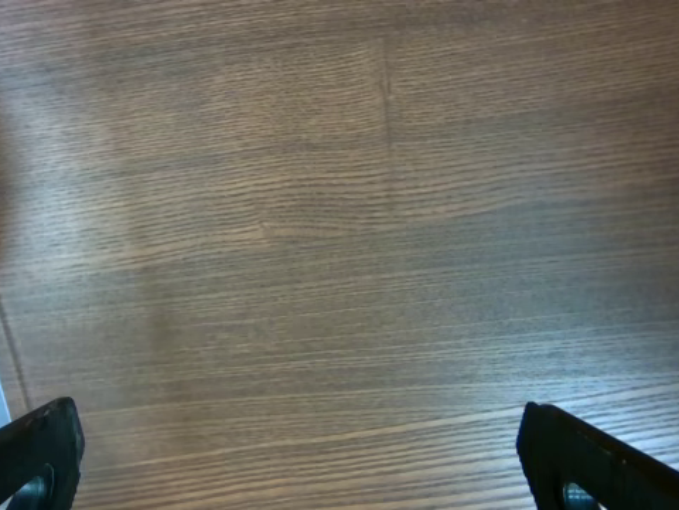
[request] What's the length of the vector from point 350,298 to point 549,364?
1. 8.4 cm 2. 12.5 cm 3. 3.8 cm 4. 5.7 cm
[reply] 2. 12.5 cm
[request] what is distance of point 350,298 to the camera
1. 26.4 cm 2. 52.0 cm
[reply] 1. 26.4 cm
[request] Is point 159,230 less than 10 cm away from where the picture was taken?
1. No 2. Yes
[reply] 1. No
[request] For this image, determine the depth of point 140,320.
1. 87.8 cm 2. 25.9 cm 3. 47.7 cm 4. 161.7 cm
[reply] 2. 25.9 cm
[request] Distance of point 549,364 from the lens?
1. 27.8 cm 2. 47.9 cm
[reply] 1. 27.8 cm
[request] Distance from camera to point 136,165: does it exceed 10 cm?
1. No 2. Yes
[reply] 2. Yes
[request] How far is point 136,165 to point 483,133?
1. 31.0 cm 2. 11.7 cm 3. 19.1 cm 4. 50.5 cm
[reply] 3. 19.1 cm
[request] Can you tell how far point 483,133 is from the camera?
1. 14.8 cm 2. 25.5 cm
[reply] 2. 25.5 cm
